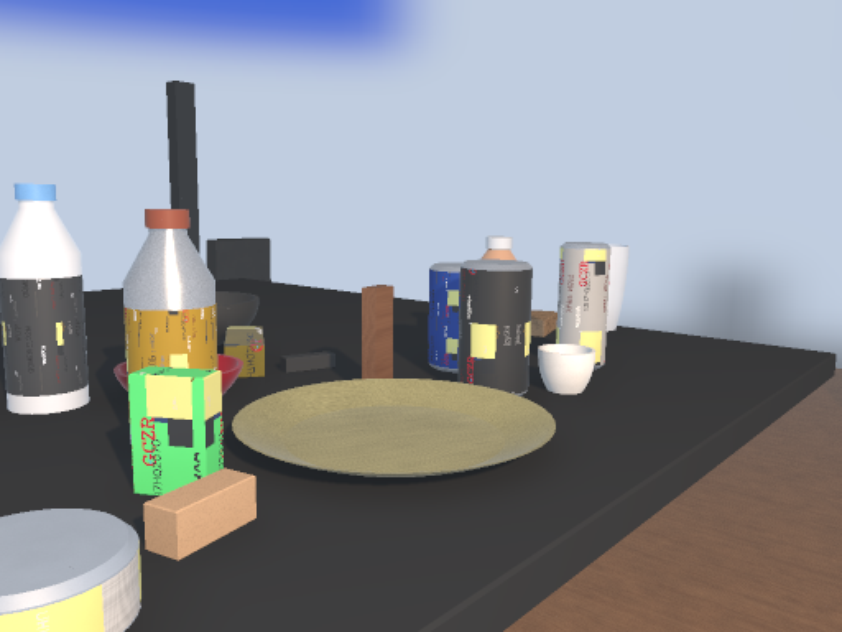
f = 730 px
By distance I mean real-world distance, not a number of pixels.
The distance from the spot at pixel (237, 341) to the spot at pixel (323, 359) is 9cm.
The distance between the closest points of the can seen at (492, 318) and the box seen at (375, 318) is 6cm.
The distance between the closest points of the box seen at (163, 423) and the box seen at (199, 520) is 2cm.
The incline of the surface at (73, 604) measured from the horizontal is 89°.
